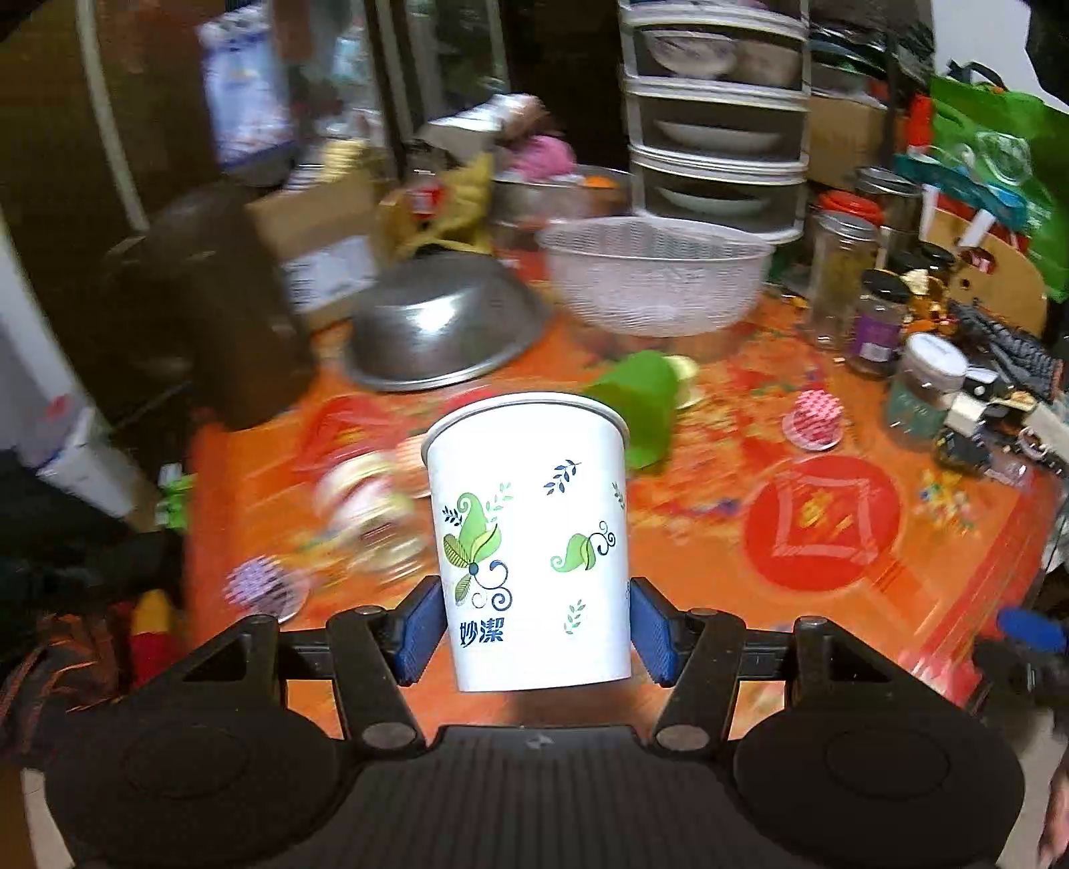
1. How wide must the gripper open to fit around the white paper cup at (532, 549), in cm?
approx. 5.2 cm
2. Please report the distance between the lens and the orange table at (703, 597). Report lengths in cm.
approx. 29.3 cm
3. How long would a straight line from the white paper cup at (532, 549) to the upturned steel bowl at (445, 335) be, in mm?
approx. 391 mm
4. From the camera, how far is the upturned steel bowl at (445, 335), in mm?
approx. 471 mm
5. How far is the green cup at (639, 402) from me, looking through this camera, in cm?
approx. 32.9 cm
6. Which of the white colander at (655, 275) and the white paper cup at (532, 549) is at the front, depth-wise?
the white paper cup
